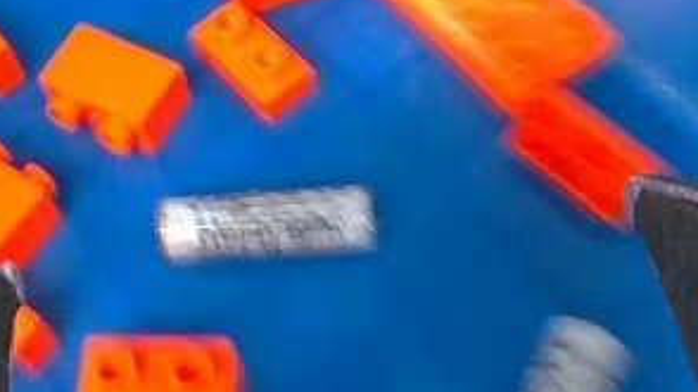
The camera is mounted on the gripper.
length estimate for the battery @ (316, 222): 2 inches.
